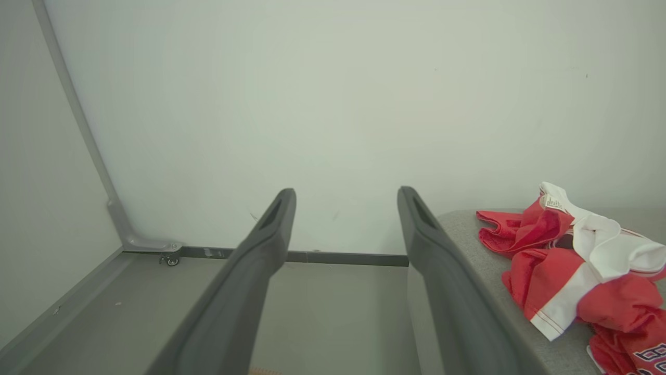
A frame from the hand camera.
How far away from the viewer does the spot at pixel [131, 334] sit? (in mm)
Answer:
714 mm
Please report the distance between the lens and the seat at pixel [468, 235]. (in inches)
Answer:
18.5 in
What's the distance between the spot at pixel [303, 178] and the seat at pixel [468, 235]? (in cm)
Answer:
48.5 cm
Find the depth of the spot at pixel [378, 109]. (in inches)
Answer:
26.0 in
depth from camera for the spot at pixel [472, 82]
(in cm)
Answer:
60.0 cm
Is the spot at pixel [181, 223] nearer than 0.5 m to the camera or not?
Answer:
Nope
